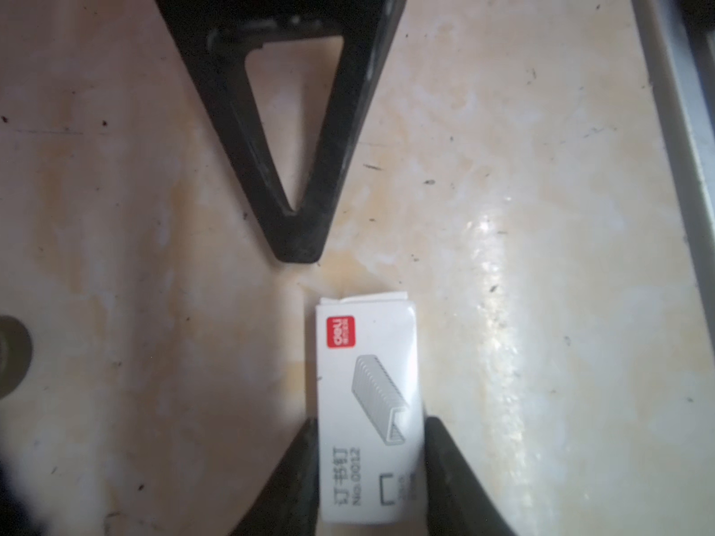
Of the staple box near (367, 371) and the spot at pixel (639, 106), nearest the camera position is the staple box near (367, 371).
